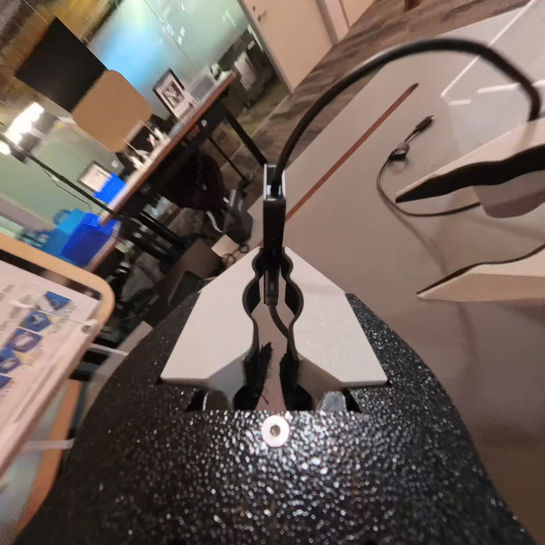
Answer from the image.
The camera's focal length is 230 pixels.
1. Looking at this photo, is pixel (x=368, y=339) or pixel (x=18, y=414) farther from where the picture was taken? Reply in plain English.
pixel (x=18, y=414)
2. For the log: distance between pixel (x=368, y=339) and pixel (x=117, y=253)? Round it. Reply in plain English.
Around 74 in.
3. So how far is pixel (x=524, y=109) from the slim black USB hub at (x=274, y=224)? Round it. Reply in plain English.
About 10 in.
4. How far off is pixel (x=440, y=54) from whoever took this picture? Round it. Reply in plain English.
It's roughly 18 in from the lens.
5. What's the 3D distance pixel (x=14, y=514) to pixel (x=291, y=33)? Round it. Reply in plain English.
~186 in
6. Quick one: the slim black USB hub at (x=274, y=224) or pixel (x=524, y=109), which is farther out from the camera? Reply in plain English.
Pixel (x=524, y=109) is further.
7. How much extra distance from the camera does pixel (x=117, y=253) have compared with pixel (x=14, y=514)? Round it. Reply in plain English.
46 in behind.
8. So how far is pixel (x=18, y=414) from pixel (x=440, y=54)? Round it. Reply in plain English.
Roughly 36 in.
